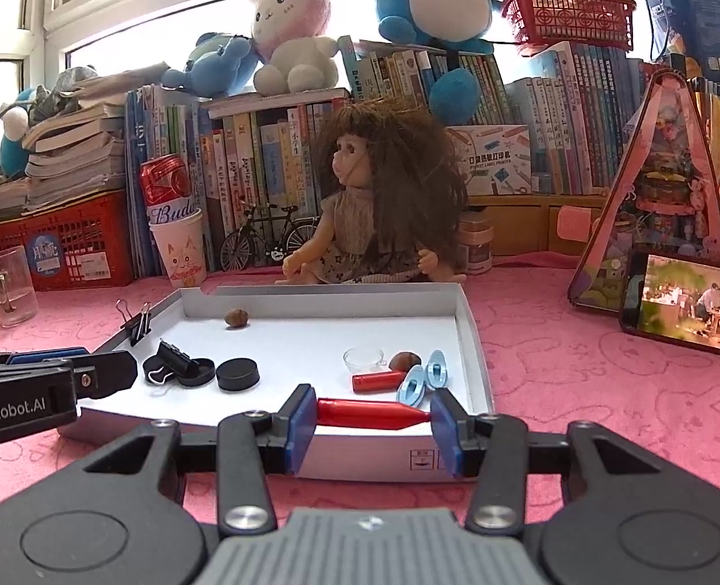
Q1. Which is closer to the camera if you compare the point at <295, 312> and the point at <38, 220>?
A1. The point at <295, 312> and the point at <38, 220> differ in depth, and the closer of them is the point at <295, 312>.

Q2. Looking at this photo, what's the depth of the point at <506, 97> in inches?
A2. The z-distance from the camera to the point at <506, 97> is 22.3 in.

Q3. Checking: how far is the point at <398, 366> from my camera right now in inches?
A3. The point at <398, 366> has a depth from the camera of 12.3 in.

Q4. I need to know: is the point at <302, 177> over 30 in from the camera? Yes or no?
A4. no

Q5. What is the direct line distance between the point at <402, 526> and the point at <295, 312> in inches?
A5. The Euclidean distance from the point at <402, 526> to the point at <295, 312> measures 15.2 in.

